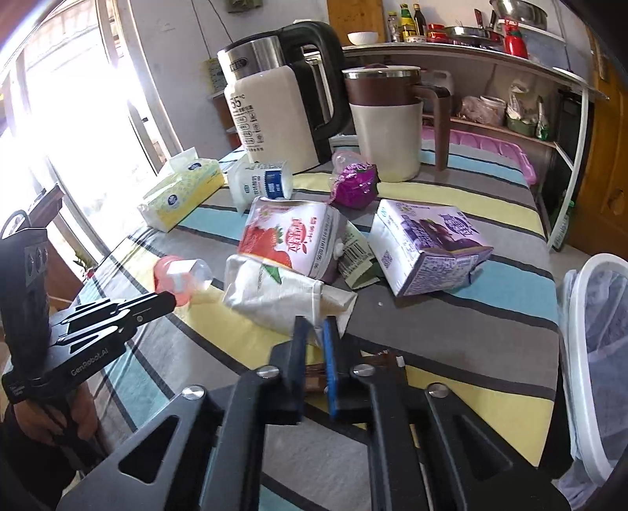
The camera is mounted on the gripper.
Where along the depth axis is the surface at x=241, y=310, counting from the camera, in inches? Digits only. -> 6.0
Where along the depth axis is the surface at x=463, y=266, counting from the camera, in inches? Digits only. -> 4.8
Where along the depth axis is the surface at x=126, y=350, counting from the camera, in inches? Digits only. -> 7.0
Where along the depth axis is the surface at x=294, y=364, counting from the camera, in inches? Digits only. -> 3.4
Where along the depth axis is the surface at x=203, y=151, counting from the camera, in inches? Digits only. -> 47.0
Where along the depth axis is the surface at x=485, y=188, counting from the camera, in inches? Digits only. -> 8.7
